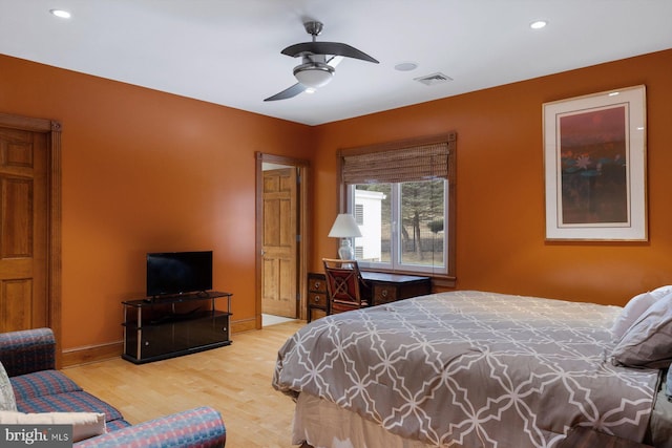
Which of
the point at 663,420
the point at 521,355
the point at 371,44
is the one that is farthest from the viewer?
the point at 371,44

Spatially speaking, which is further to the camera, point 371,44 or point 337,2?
point 371,44

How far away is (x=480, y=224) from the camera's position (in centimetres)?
458

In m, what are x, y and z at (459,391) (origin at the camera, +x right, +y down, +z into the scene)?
(0.53, 0.72, 1.95)

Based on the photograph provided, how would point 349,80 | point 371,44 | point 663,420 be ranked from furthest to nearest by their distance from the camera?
1. point 349,80
2. point 371,44
3. point 663,420

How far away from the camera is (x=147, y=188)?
179 inches

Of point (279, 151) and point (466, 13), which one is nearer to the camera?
point (466, 13)

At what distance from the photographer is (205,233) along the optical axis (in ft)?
16.5

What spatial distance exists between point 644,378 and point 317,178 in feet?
15.9

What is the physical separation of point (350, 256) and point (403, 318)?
2659mm

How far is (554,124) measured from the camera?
407 cm

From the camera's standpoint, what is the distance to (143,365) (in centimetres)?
407

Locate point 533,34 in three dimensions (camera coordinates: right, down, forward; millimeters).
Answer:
(1424, -1368, 3264)

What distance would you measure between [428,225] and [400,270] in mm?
635

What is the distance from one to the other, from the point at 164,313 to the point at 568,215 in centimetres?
398

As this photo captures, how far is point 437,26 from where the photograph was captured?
3178mm

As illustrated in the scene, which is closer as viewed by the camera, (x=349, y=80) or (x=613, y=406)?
(x=613, y=406)

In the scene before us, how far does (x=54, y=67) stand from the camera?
396 centimetres

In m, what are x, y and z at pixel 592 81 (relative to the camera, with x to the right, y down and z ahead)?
(2.21, -1.23, 3.90)

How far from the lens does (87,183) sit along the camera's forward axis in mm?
4137

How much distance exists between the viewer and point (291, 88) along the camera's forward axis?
139 inches

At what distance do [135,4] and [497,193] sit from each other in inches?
136

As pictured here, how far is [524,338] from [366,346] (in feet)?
2.57
